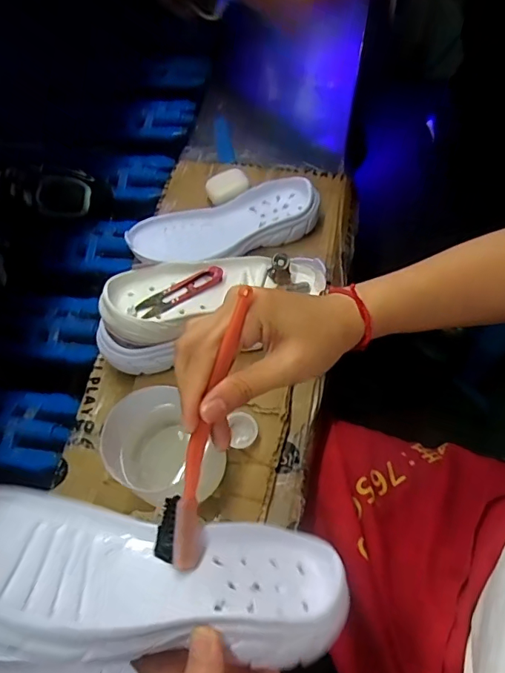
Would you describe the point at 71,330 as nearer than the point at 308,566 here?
No

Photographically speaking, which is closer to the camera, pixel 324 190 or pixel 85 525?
pixel 85 525

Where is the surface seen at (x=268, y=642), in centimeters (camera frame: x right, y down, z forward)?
(0.8, 16.5, 24.5)

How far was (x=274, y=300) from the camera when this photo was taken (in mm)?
281

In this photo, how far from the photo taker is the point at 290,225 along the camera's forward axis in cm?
59.6

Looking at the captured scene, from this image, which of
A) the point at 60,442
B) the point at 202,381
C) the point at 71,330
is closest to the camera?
the point at 202,381

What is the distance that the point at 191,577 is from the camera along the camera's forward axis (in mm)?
275

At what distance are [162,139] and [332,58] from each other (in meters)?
0.698

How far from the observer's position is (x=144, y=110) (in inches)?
33.70

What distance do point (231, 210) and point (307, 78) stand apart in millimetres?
965

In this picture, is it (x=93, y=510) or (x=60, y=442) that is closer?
(x=93, y=510)

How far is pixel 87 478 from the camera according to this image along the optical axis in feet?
1.536

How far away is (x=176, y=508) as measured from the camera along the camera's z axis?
0.281m

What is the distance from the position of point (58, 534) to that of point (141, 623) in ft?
0.261

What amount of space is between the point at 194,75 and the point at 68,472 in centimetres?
73.3

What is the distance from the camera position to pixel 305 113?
5.068ft

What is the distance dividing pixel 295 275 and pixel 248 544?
12.58 inches

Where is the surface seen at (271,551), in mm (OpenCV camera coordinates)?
(13, 141, 302)

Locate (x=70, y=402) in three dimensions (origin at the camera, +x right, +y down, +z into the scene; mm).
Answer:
(-216, 80, 570)

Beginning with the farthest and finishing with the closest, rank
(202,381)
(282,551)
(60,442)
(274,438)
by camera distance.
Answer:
(60,442) > (274,438) > (282,551) > (202,381)

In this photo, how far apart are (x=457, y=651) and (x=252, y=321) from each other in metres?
0.290

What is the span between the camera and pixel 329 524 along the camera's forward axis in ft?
1.475

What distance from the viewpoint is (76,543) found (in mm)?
277
